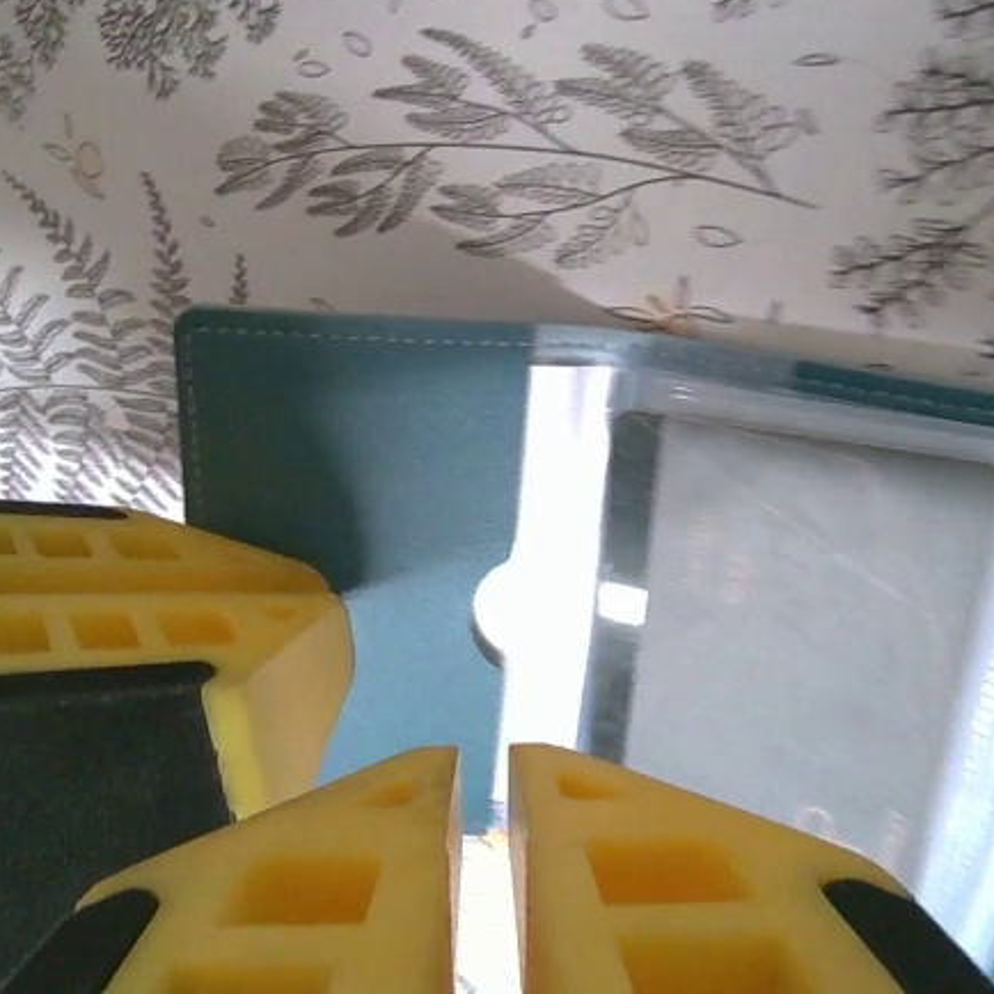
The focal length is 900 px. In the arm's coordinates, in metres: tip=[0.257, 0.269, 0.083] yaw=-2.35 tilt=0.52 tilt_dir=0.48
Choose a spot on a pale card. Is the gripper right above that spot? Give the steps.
Pale card: at (811, 605)
Going straight down, the gripper lands at: (658, 566)
Offset right in the image ≈ 0.024 m
Offset up in the image ≈ -0.002 m
Image right, in the arm's axes = (cos(yaw), sin(yaw)) = (cos(-2.35), sin(-2.35)) = (-0.703, -0.711)
Image up, in the arm's axes = (-sin(yaw), cos(yaw)) = (0.711, -0.703)
Move = offset right × image right + offset up × image up = 0.024 × (-0.703, -0.711) + (-0.002) × (0.711, -0.703) = (-0.018, -0.016) m
New position = tip + move = (0.257, 0.269) + (-0.018, -0.016) = (0.239, 0.253) m
Length of the move = √((-0.018)² + (-0.016)²) = 0.024 m
Lined up (within 0.02 m)? 0.024 ≥ 0.02, so no
